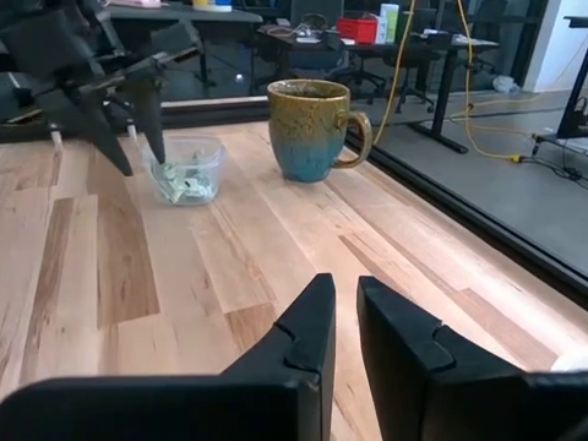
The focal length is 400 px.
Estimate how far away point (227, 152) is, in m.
0.600
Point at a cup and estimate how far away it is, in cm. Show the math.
Location: (312, 115)
Endpoints: (270, 132), (370, 128)
Size in pixels = √((370 − 270)² + (132 − 128)²) = 100 px
Real size ≈ 12.1 cm
Distance = focal length × real size ÷ size in pixels = 400 × 12.1 ÷ 100 = 48.4 cm
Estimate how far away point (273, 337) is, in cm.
7.1
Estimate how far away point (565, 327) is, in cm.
32.1
